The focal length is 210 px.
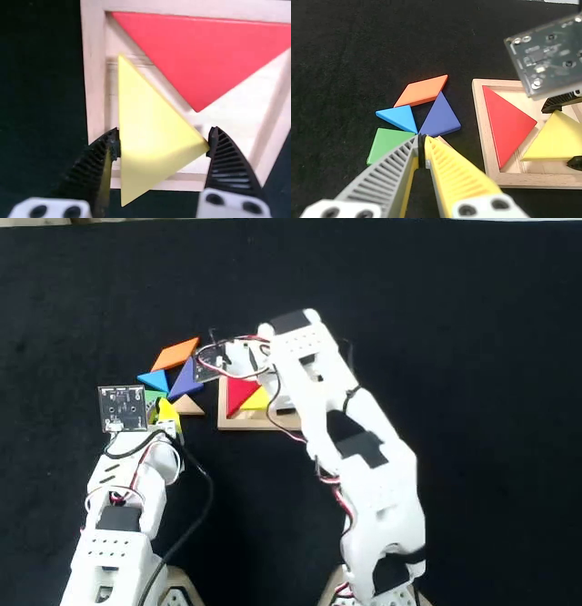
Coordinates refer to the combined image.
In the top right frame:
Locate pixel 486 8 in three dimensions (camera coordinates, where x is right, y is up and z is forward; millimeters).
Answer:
(88, 155, 330)

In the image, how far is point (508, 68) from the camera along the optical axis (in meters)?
0.254

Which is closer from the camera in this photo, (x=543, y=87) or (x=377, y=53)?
(x=543, y=87)

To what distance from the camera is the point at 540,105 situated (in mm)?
224

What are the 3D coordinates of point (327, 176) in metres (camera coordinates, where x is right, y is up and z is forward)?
(-0.082, -0.055, 0.164)

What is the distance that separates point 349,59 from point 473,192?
210 mm

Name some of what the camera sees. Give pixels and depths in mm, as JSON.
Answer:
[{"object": "green square", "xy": [389, 144], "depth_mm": 174}, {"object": "held triangle", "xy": [557, 138], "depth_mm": 178}, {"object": "parallelogram", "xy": [422, 91], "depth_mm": 213}, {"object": "small triangle", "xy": [400, 119], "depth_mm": 191}]

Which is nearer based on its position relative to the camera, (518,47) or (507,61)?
(518,47)

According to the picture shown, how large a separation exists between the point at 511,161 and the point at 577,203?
61 mm

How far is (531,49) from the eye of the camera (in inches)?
3.79

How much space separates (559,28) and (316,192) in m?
0.187

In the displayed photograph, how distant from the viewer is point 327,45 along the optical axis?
0.813 ft

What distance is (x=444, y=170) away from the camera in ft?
0.333

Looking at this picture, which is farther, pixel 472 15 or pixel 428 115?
pixel 472 15

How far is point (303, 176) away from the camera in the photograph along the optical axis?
162 millimetres

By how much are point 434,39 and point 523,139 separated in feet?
0.548

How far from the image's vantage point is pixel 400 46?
26.0 cm

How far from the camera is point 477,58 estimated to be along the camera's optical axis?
26.1 centimetres
